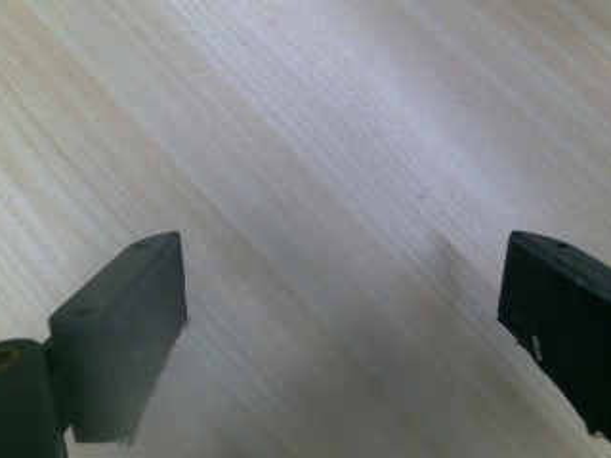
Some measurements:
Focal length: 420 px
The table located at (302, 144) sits 0.126 m from the camera.
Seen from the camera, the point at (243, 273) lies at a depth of 0.126 m.
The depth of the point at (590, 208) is 0.122 m.
